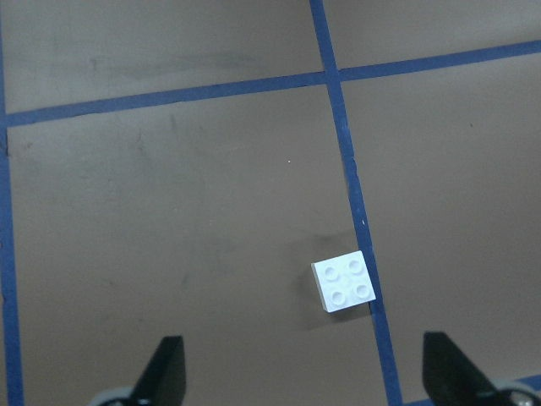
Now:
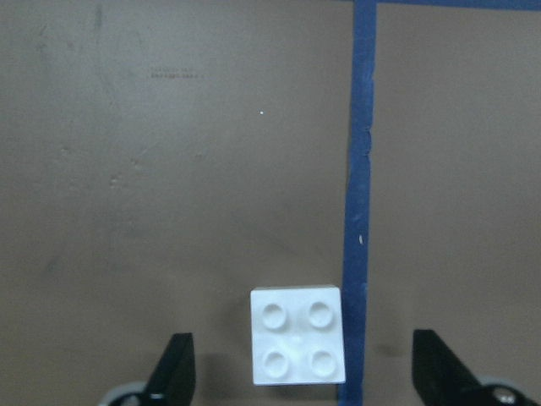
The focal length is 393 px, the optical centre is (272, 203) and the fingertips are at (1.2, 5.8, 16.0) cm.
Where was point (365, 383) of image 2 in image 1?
[384, 300]
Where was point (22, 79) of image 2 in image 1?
[134, 170]
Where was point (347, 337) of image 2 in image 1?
[370, 276]
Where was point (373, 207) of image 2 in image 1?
[365, 202]
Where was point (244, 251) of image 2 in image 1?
[298, 244]
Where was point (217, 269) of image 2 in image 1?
[285, 258]
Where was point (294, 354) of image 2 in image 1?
[346, 290]
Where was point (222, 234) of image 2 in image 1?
[283, 237]
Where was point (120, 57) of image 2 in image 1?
[193, 144]
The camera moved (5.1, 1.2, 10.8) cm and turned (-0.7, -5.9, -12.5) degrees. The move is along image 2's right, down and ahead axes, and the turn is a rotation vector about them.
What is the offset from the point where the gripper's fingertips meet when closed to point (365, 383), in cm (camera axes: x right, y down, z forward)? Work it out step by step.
In image 1: (384, 300)
Lens distortion: small
Without the rotation = (384, 300) rotated by (0.7, 5.9, 12.5) degrees = (404, 325)
Parallax in y = 325 - 383 = -58 px
Pixels from centre = 325 - 203 = 122 px
Depth = (focal length × move down - pixels from centre × move ahead) / parallax = (393 × 1.2 - 122 × 10.8) / (-58) = (471.6 - 1317.6) / (-58) = -846 / (-58) = 14.6 cm
Right of the camera = (x - centre x) × depth / focal length = (365 - 272) × 14.6 / 393 = 3.5 cm
Down from the camera = (y - centre y) × depth / focal length = (383 - 203) × 14.6 / 393 = 6.7 cm
From the fingertips = (right, down, depth) - fingertips = (3.5, 6.7, 14.6) - (1.2, 5.8, 16.0) = (2.3, 0.9, -1.4) cm
Between the fingers? maybe
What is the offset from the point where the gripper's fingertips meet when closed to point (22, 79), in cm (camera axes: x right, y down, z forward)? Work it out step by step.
In image 1: (134, 170)
Lens distortion: small
Without the rotation = (134, 170) rotated by (0.7, 5.9, 12.5) degrees = (188, 142)
Parallax in x = 188 - 22 = 166 px
Pixels from centre = 188 - 272 = -84 px
Depth = (focal length × move right - pixels from centre × move ahead) / parallax = (393 × 5.1 - (-84) × 10.8) / 166 = (2004.3 - (-907.2)) / 166 = 2911.5 / 166 = 17.5 cm
Right of the camera = (x - centre x) × depth / focal length = (22 - 272) × 17.5 / 393 = -11.1 cm
Down from the camera = (y - centre y) × depth / focal length = (79 - 203) × 17.5 / 393 = -5.5 cm
From the fingertips = (right, down, depth) - fingertips = (-11.1, -5.5, 17.5) - (1.2, 5.8, 16.0) = (-12.3, -11.3, 1.5) cm
Between the fingers? no
